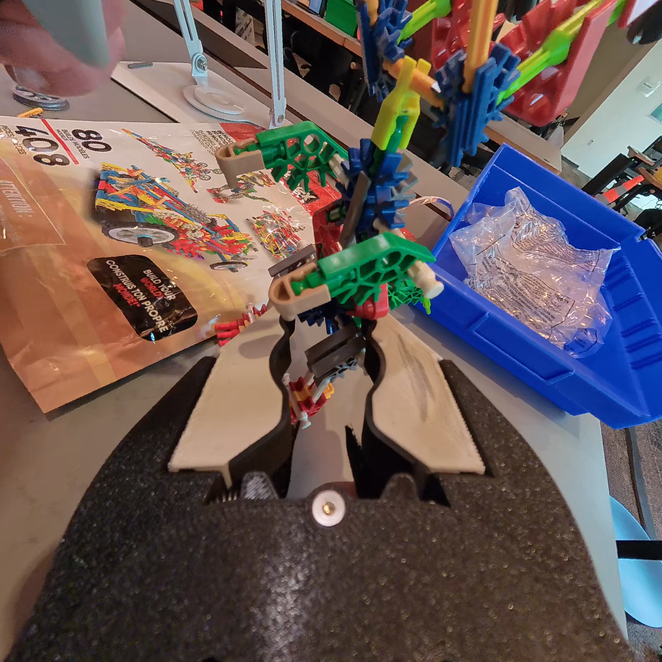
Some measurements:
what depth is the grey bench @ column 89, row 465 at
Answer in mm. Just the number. 127
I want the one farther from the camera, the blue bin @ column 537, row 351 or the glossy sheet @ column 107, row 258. blue bin
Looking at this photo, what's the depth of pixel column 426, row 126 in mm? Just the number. 1189
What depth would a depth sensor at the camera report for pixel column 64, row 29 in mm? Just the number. 70
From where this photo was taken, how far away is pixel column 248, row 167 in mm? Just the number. 100
